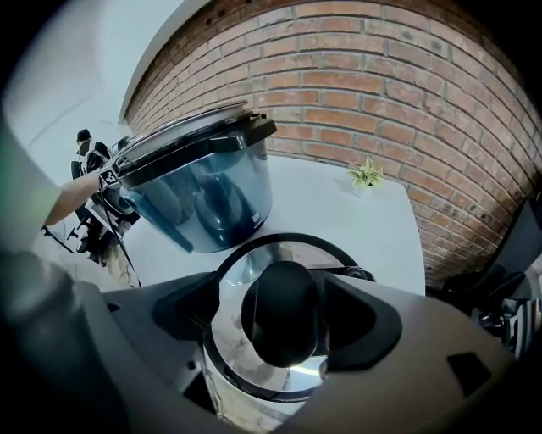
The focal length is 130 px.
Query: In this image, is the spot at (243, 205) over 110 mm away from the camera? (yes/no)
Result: Yes
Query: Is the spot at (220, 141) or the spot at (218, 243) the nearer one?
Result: The spot at (220, 141)
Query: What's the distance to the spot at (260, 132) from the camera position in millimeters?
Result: 113 mm
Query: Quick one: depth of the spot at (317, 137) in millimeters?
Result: 388 mm
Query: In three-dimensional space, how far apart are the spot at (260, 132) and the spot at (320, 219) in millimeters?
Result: 201 mm
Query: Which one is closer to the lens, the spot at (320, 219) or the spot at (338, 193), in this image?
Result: The spot at (320, 219)
